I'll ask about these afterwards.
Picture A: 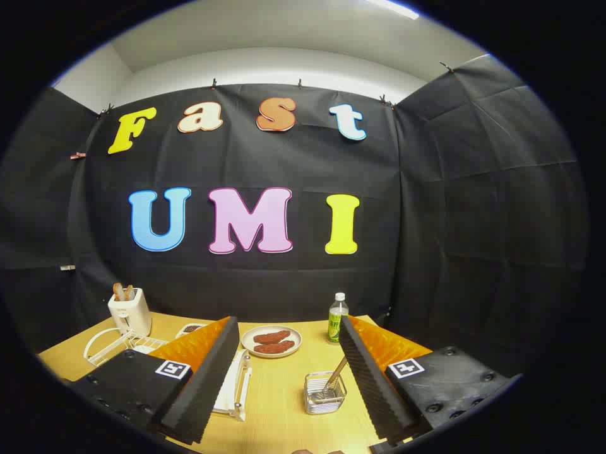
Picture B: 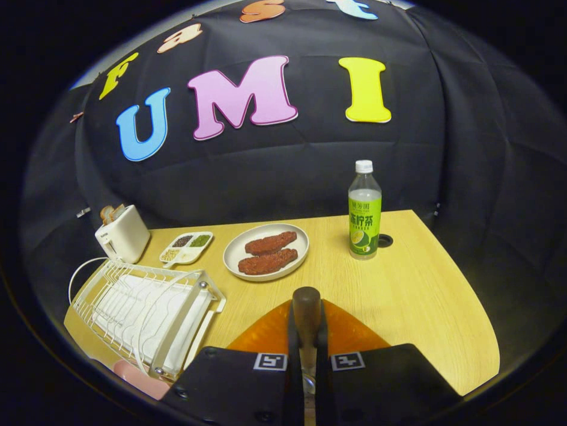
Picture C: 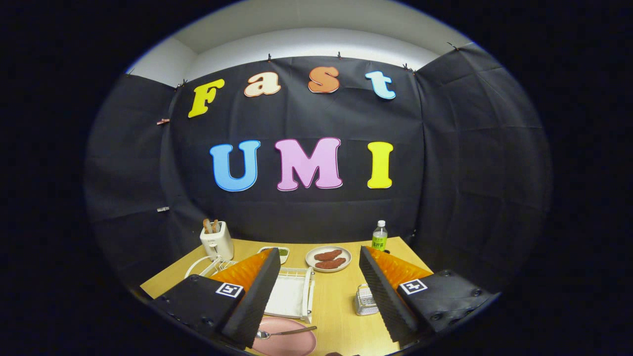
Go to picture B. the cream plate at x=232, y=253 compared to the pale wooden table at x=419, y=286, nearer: the pale wooden table
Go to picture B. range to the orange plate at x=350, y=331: 8.5 cm
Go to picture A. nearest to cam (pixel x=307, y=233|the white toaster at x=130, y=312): the white toaster at x=130, y=312
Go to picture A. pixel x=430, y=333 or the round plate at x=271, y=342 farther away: pixel x=430, y=333
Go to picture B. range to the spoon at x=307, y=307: 9.0 cm
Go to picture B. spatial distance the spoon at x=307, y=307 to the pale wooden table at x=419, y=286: 29.1 cm
